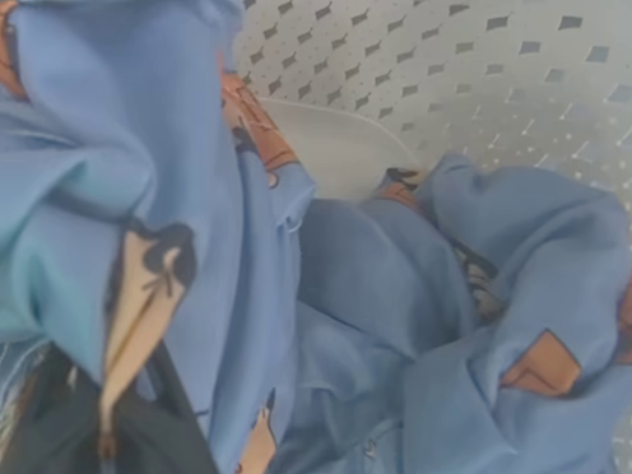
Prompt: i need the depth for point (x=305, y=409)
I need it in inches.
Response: 6.5 in

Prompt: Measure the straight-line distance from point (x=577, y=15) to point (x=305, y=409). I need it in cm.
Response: 11.3 cm

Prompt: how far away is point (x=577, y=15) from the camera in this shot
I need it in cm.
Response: 16.5 cm

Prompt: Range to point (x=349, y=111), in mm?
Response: 217 mm

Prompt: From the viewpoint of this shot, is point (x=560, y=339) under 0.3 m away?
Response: Yes

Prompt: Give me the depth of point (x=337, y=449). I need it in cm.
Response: 15.9 cm

